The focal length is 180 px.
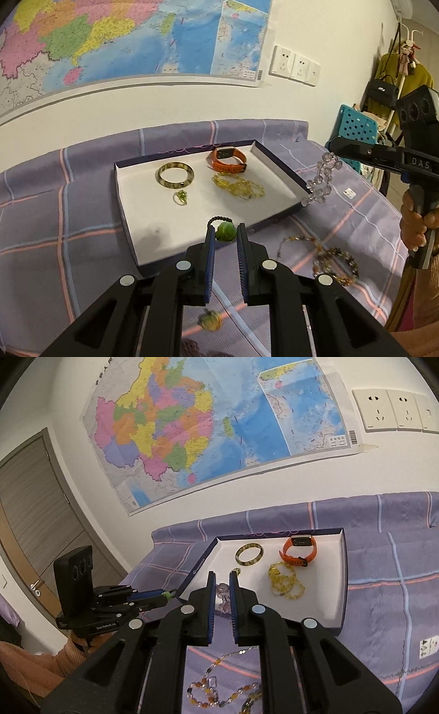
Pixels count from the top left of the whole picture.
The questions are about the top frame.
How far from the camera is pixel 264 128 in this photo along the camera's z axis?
0.505 metres

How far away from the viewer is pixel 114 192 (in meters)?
0.256

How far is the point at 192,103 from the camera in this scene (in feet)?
1.230

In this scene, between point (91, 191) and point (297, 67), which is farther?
point (297, 67)

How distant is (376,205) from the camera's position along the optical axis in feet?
1.109

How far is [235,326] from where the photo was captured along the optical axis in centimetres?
14.3

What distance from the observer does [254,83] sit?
0.423m

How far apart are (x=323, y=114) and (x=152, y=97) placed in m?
0.718

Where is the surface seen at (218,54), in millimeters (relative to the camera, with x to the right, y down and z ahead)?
(-3, -266, 327)

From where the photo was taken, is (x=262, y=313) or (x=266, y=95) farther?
(x=266, y=95)

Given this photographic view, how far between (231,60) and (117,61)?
0.241 meters

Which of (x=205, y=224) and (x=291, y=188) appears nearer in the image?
(x=205, y=224)

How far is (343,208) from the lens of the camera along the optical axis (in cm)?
31.3

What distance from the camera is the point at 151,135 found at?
34.8 centimetres

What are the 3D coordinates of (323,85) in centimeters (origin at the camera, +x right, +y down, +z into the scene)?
(40.5, -37.1, 56.7)

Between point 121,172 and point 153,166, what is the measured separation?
59mm

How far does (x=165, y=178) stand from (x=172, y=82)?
0.639 ft
